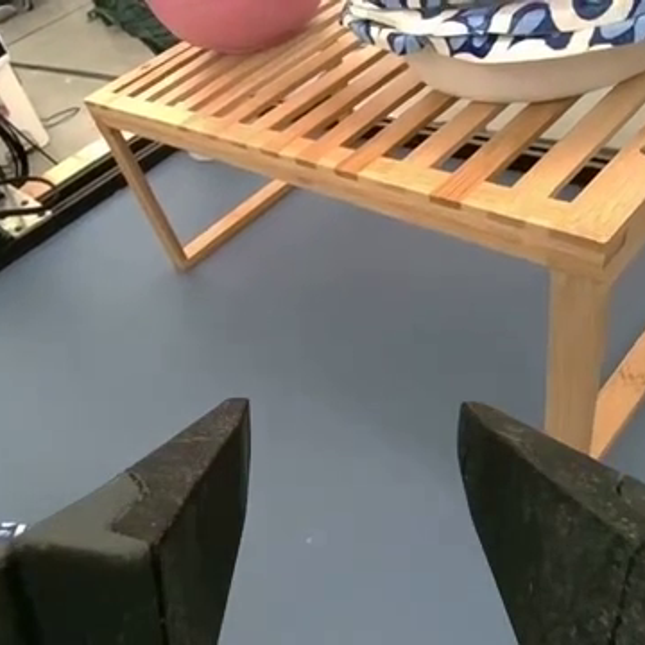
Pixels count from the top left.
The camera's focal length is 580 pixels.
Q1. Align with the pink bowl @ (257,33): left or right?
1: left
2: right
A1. 1

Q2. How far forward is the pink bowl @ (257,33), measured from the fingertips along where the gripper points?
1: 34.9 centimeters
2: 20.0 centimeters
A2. 1

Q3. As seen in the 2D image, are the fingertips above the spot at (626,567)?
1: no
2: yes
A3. 2

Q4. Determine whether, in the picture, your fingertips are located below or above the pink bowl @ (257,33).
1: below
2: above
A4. 1

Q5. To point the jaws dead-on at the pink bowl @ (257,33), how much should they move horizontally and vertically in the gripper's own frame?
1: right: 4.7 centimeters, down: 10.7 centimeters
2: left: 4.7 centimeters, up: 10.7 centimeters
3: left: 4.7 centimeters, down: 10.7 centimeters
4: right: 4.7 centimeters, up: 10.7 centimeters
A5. 2

